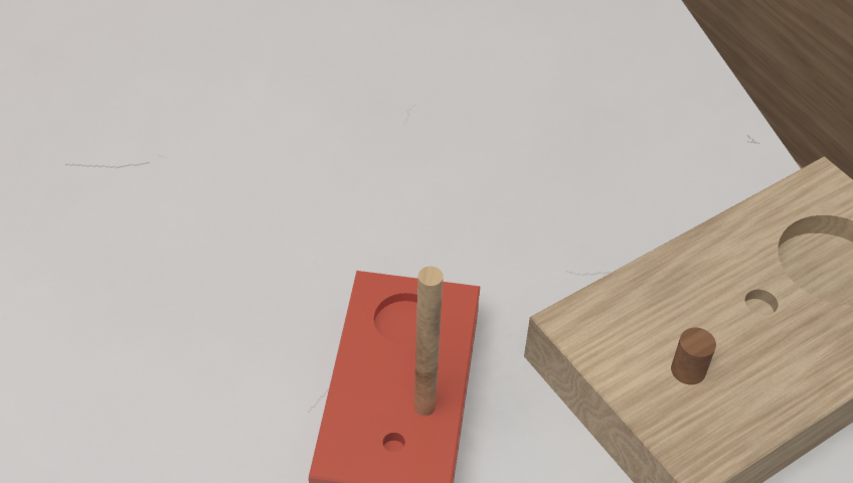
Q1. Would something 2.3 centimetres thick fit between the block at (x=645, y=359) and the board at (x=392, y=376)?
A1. No.

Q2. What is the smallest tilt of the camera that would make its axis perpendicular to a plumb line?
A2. About 50 deg.

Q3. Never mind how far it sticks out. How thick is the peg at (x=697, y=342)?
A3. About 1.0 centimetres.

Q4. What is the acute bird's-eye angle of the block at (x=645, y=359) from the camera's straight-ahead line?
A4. About 54 deg.

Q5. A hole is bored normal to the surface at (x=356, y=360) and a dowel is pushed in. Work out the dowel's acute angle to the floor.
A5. About 90 deg.

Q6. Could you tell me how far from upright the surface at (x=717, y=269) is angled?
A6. About 90 deg.

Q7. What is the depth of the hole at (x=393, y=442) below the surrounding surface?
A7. About 0.4 centimetres.

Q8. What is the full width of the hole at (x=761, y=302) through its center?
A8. About 1.0 centimetres.

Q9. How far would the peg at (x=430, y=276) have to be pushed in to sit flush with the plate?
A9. About 5.7 centimetres.

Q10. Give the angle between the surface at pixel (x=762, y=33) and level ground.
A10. About 90 deg.

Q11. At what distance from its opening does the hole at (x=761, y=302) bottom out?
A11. About 0.5 centimetres.

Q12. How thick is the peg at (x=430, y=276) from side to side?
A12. About 0.6 centimetres.

